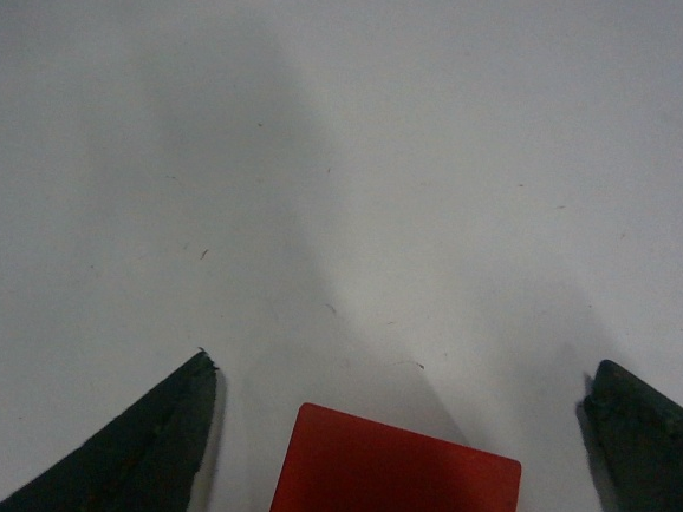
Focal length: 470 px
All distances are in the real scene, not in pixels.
distance point (x=628, y=510) and point (x=114, y=359)
Roughly is fine. Don't use digits. Eleven centimetres.
Report the depth value at point (x=114, y=359). Roughly is fine. Don't use digits. Eleven centimetres.
Distance of point (x=64, y=411) from the lens? Roughly is fine. Don't use digits. Eleven centimetres.
Estimate the camera's range to point (x=88, y=329). Roughly is fine. Don't use digits. Twelve centimetres.
Give me the range from the camera to point (x=628, y=510). Roughly is fine. Don't use digits. Eight centimetres.
Work out how far point (x=64, y=411) is from point (x=38, y=136). Roughly is fine. Don't use digits. Eight centimetres.
Length of the straight line joining point (x=2, y=66) and point (x=27, y=307)? Roughly is fine. Don't use digits. Nine centimetres.
